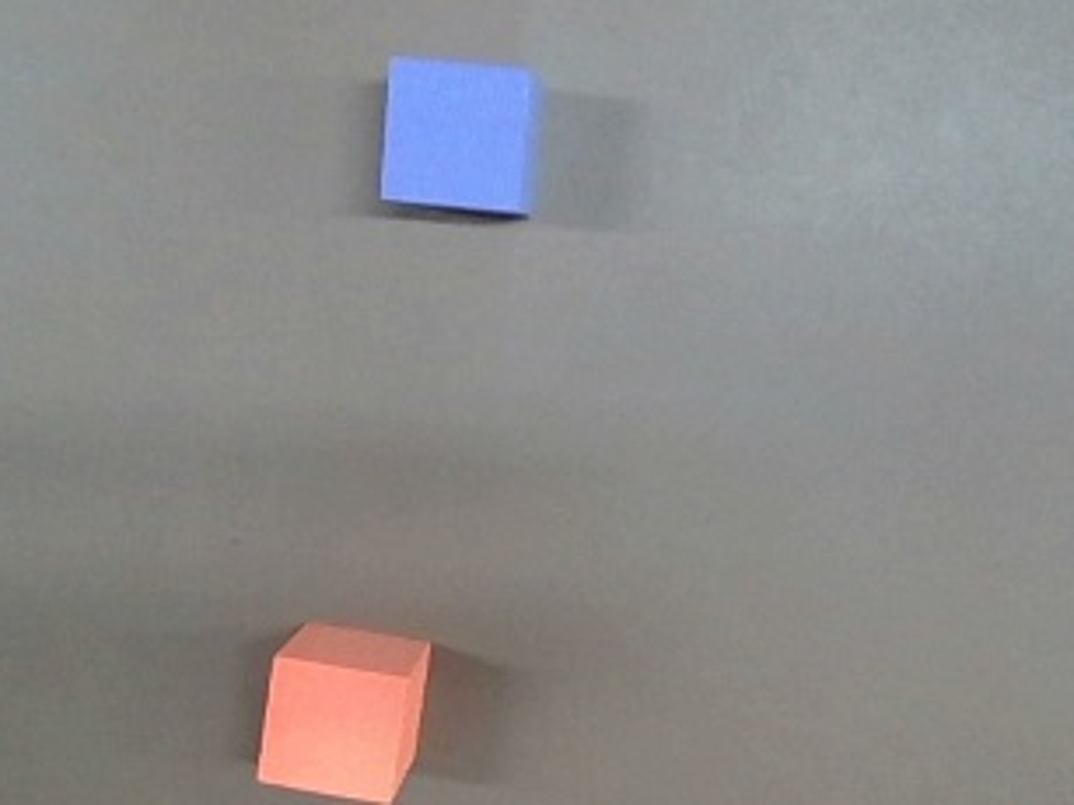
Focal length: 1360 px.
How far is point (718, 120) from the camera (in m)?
0.628
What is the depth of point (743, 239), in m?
0.635
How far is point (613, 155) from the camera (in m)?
0.631
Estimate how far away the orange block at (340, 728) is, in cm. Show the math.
Actual size ≈ 7.3 cm
Edge pixels: (331, 792), (356, 633)
Size in pixels = sqrt((356 - 331)^2 + (792 - 633)^2) = 161 px
Distance = focal length * actual size / size in pixels = 1360 * 7.3 / 161 = 61.7 cm
